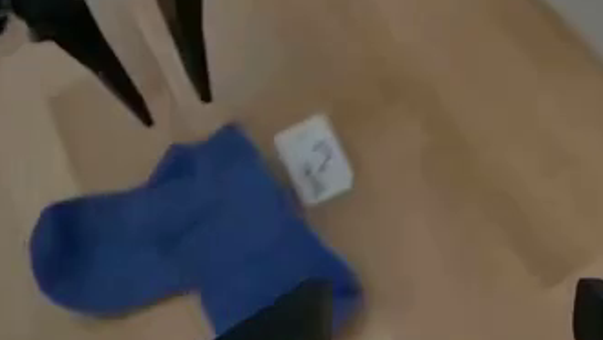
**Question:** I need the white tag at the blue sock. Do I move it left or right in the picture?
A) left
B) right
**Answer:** A) left

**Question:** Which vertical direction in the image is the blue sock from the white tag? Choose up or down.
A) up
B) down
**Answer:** B) down

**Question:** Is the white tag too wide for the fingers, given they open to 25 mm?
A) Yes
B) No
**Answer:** A) Yes

